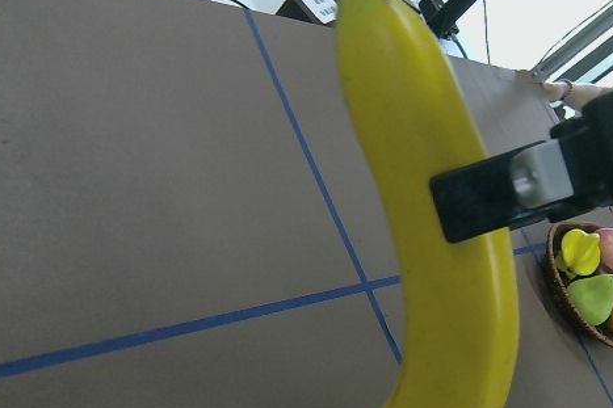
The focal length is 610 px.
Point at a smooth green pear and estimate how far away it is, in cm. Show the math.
Location: (593, 293)
Opposite edges: (593, 277), (593, 324)
Span in pixels = 324 - 277 = 47 px
Real span ≈ 7.3 cm
Depth = focal length · real span / span in pixels = 610 · 7.3 / 47 = 94.7 cm
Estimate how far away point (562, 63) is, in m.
1.322
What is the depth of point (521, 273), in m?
0.936
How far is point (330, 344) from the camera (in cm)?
61.6
